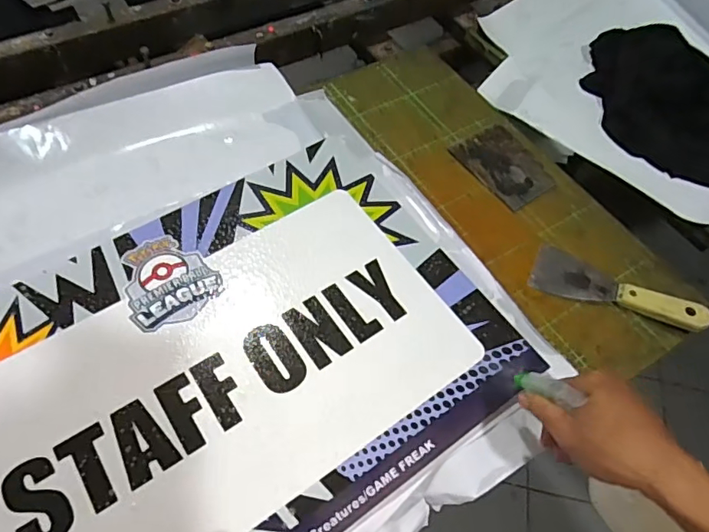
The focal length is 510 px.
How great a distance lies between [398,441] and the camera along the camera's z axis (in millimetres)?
512

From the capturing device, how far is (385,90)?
80.1cm

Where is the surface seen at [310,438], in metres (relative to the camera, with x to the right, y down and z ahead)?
(-0.044, 0.171, 0.508)

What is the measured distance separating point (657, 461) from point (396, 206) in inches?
15.77

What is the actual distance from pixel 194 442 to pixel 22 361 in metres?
0.202

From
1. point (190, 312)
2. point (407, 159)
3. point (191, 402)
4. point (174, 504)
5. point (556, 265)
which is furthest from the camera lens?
point (407, 159)

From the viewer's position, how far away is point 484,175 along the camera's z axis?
2.381ft

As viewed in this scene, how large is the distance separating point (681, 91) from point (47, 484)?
100.9cm

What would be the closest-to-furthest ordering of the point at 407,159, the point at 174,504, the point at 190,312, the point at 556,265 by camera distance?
the point at 174,504 < the point at 190,312 < the point at 556,265 < the point at 407,159

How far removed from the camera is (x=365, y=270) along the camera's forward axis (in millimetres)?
609

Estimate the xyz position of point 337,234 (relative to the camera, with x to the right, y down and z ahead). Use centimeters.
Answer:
(-2.1, -3.8, 63.3)

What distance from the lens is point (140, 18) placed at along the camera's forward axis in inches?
32.04

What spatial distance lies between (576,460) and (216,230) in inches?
18.00

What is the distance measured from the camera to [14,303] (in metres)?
0.559

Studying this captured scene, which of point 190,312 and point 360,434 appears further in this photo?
point 190,312

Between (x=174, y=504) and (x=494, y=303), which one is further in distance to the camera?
(x=494, y=303)

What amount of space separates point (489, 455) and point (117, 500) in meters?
0.361

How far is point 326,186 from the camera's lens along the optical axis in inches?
26.47

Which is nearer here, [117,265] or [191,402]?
[191,402]

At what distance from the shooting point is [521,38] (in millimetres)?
868

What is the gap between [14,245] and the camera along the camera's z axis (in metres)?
0.613

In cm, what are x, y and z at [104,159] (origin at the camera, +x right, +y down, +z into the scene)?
(-33.2, -14.1, 67.5)

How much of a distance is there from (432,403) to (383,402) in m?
0.051
